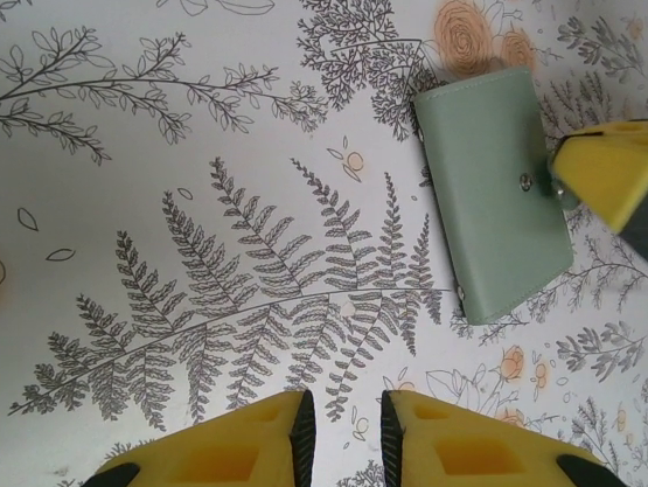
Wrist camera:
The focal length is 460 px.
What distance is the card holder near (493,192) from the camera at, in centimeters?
Approximately 19.9 centimeters
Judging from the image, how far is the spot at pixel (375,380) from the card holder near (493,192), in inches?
Approximately 3.8 inches
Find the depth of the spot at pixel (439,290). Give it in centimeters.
Approximately 20.4 centimeters
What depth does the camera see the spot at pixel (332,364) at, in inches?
Approximately 6.8 inches
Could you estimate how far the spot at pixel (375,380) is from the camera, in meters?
Approximately 0.184 meters
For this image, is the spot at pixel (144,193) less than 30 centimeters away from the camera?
Yes
